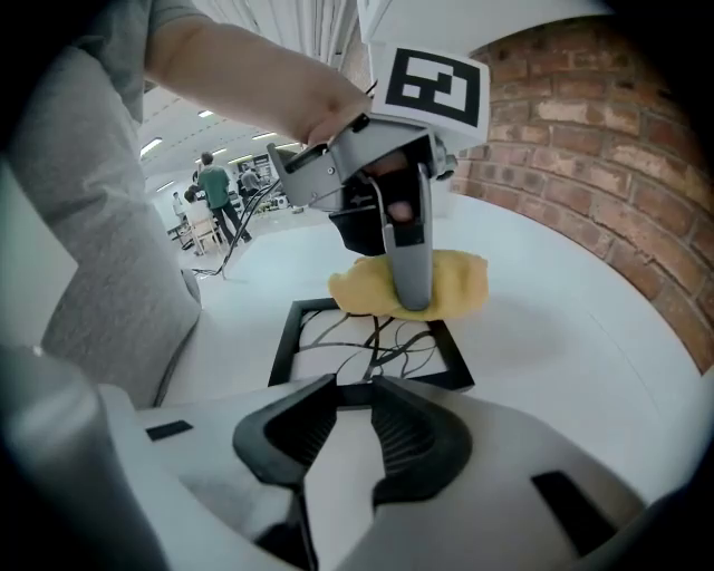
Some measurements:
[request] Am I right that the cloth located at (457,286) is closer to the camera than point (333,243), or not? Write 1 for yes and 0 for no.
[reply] 1
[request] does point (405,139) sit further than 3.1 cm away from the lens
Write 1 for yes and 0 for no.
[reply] 1
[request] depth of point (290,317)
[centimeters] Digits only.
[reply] 18.4
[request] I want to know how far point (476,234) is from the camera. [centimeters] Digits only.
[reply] 36.7
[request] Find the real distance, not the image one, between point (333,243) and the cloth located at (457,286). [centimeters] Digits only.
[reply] 27.3
